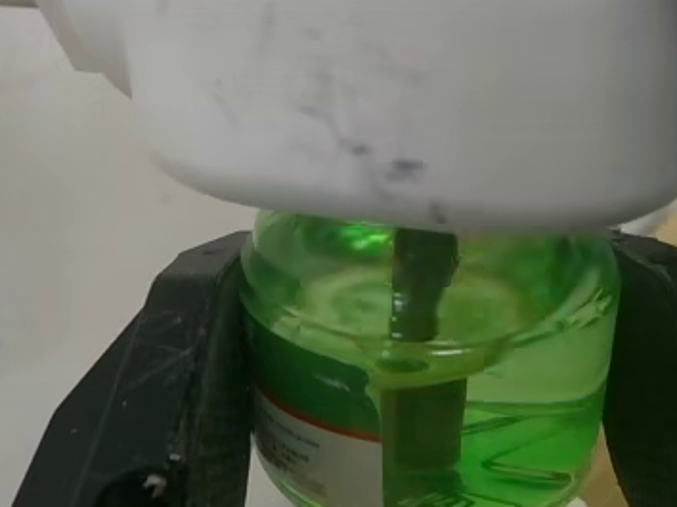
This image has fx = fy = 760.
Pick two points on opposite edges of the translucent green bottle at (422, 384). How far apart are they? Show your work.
Physical size ≈ 3.5 cm
Edges: (253, 373), (600, 396)
Size in the image = sqrt((600 - 253)^2 + (396 - 373)^2) = 348 px
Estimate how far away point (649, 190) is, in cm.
5.5
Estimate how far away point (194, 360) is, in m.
0.067
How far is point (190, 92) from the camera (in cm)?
5.8
